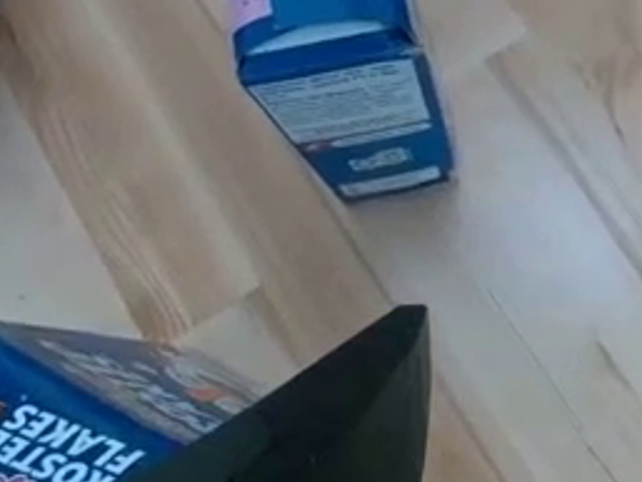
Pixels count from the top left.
Measured from the camera, the surface at (583, 186) is 0.28 metres away.
Of the surface at (298, 46) and the surface at (188, 98), the camera is farther from the surface at (188, 98).
The front-to-back separation from the surface at (138, 415) back to the surface at (96, 350) is 0.04 metres.
Taking depth into account, the surface at (298, 46) and the surface at (138, 415) are 0.08 metres apart.
The estimated depth of the surface at (513, 420) from the camera is 0.27 metres.
